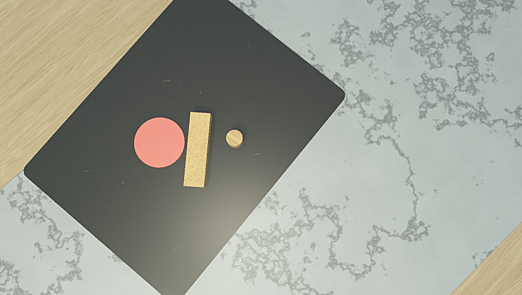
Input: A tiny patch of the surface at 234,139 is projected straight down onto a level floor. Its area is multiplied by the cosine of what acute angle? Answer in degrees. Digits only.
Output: 0
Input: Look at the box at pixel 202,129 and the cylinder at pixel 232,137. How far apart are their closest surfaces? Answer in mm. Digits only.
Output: 30
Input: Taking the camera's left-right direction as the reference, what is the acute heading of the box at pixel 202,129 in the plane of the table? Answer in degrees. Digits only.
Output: 86
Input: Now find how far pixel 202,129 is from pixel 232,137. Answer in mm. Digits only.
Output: 52
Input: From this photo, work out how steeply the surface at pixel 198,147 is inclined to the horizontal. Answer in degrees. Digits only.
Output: 0
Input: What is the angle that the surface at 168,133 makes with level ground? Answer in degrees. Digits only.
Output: 0
